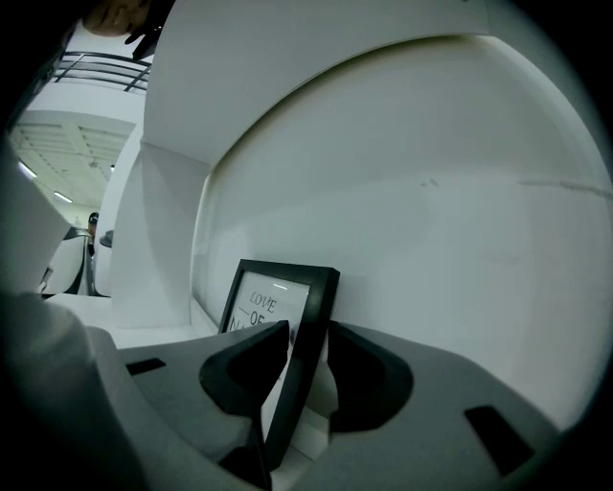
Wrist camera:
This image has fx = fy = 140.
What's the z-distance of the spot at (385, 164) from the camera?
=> 3.7 inches
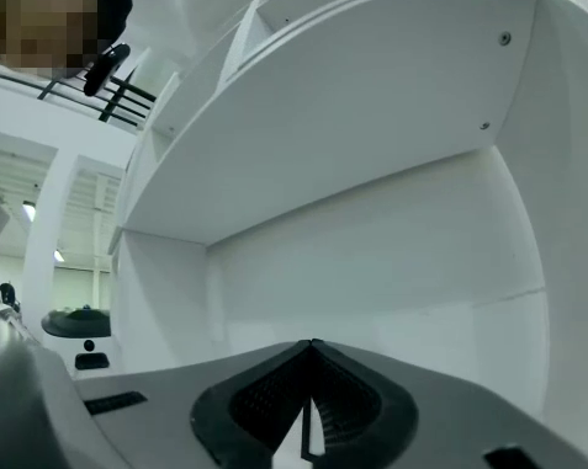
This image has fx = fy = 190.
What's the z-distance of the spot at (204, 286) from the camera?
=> 18.1 inches
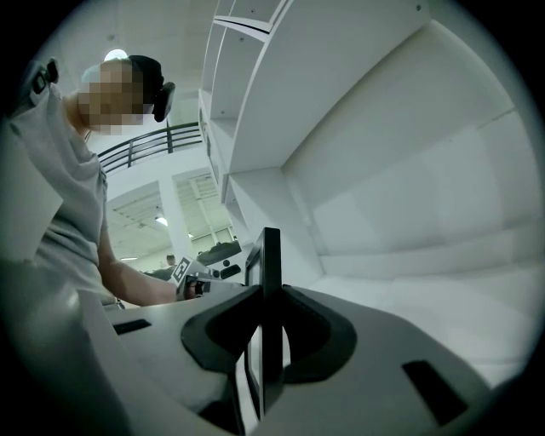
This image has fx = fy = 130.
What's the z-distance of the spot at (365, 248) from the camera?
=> 13.6 inches
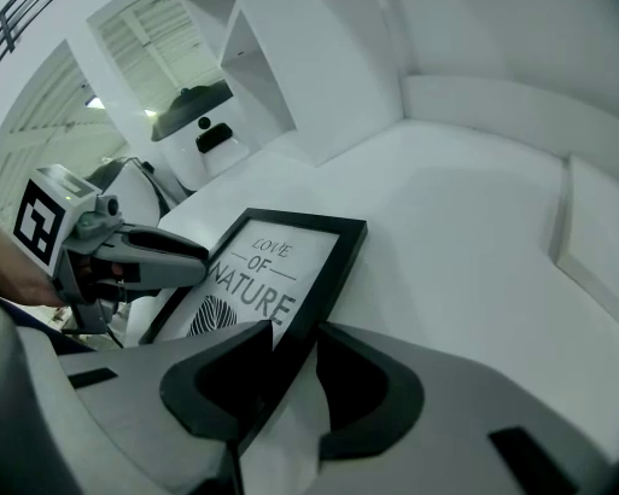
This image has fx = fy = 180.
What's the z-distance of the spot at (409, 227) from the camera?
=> 5.7 inches
